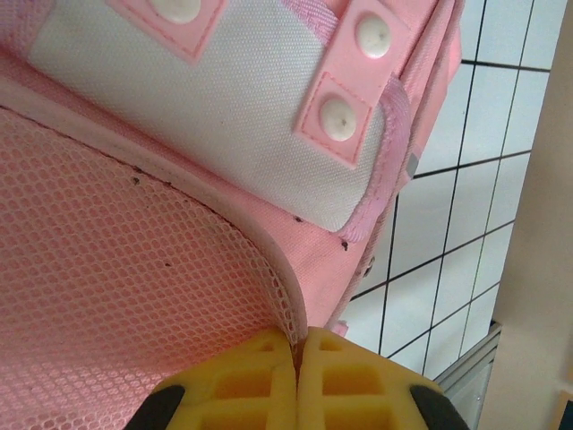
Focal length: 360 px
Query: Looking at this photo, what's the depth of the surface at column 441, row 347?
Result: About 473 millimeters
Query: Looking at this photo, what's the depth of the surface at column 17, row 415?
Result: About 81 millimeters
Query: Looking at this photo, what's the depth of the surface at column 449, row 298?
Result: About 444 millimeters
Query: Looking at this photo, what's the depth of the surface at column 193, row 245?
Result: About 87 millimeters
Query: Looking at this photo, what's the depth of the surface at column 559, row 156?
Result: About 496 millimeters
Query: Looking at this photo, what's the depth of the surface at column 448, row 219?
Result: About 384 millimeters
